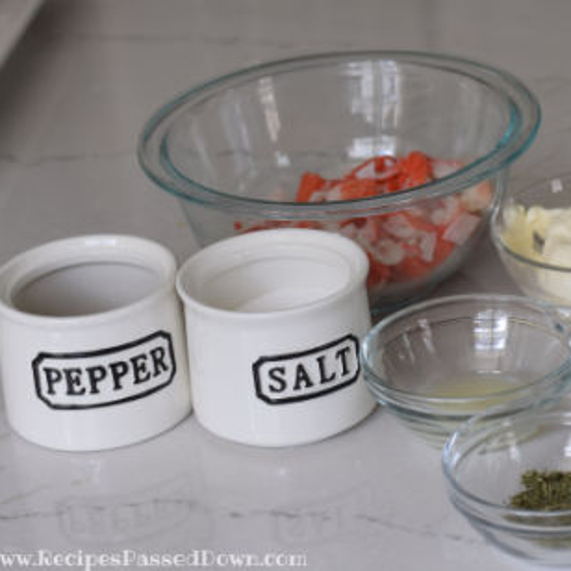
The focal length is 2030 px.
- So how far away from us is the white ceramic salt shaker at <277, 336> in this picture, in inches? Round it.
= 31
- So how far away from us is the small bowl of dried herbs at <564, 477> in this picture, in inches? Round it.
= 31
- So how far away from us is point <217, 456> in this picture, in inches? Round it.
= 33
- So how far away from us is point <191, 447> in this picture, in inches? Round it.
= 33
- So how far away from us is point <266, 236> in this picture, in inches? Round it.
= 34
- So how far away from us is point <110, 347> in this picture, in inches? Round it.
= 32
